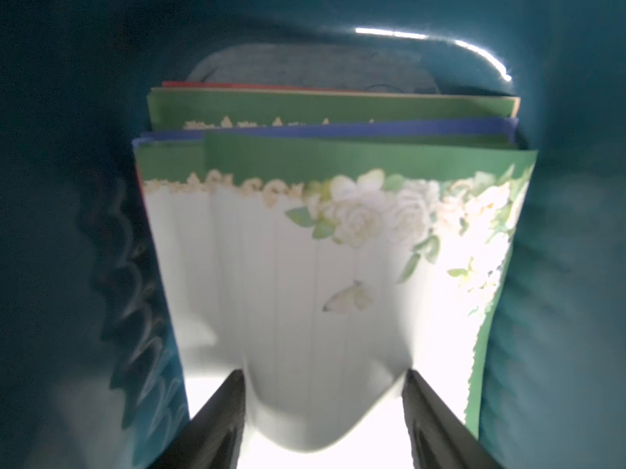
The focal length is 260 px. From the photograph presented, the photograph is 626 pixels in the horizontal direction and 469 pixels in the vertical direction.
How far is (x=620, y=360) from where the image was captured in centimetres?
6.9

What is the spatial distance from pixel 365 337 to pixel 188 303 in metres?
0.059

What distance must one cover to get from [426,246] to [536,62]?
5.5cm

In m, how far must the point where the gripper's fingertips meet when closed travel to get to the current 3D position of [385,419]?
0.026

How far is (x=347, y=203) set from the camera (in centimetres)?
7.0

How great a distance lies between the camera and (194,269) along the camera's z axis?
85 millimetres

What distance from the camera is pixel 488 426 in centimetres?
11.7

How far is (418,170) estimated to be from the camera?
0.068 meters

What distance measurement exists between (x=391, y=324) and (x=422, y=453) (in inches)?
1.43

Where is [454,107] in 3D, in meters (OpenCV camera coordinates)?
(0.044, -0.036, 0.079)

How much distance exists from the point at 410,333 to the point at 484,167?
53 mm

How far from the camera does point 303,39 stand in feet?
0.258

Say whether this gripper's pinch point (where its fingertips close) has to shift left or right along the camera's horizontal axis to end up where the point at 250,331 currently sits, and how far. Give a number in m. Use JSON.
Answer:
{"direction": "left", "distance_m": 0.024}

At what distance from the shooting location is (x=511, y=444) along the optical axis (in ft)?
0.351

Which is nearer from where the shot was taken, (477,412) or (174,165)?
(174,165)

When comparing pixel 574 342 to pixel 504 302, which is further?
pixel 504 302

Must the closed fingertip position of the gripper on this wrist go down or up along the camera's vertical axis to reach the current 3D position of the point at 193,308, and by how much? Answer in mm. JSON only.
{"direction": "up", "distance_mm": 27}

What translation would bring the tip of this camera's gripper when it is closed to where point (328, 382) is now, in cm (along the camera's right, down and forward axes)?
(0.1, -0.3, -0.5)

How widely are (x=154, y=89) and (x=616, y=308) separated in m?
0.145

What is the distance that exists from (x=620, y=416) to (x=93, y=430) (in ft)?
0.495

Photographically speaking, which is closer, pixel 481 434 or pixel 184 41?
pixel 184 41

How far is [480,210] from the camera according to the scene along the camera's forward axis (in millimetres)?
74

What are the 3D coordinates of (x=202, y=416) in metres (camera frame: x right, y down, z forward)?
(-0.030, 0.046, 0.073)

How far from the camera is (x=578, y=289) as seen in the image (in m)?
0.078

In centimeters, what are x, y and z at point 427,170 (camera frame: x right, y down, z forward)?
(3.0, -1.6, 6.9)
